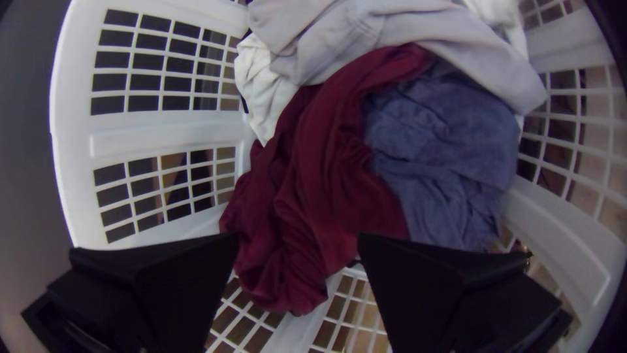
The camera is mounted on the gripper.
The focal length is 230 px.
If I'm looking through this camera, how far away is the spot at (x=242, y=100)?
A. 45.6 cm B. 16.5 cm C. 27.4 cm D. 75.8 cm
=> C.
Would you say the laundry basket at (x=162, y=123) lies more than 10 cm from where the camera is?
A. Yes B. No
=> A.
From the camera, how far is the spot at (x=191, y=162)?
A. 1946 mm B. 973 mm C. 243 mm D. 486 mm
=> C.
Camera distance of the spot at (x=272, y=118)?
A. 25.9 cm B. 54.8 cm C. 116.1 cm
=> A.
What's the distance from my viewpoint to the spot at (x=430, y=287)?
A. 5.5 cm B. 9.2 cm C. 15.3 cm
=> A.
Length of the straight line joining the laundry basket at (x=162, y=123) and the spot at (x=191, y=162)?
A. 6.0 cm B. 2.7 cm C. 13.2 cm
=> A.
